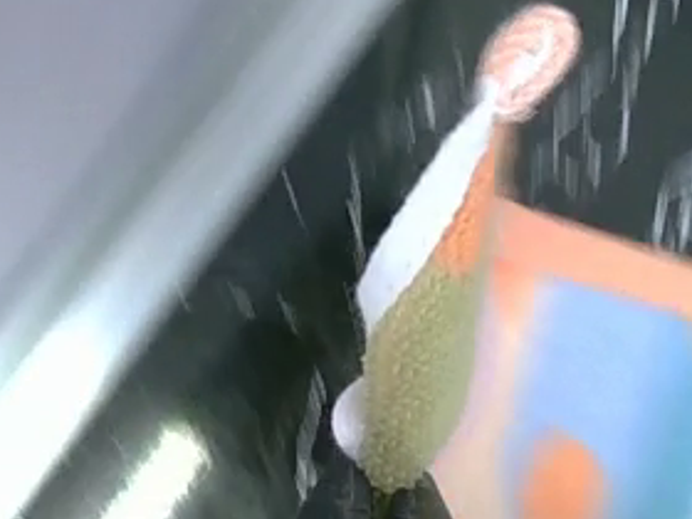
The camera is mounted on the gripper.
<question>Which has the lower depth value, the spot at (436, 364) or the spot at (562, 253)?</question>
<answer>The spot at (436, 364).</answer>
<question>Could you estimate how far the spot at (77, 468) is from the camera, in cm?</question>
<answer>I'd estimate 29.3 cm.</answer>
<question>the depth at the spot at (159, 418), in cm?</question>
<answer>Estimated at 29.4 cm.</answer>
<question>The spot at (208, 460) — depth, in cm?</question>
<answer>Looks like 29.2 cm.</answer>
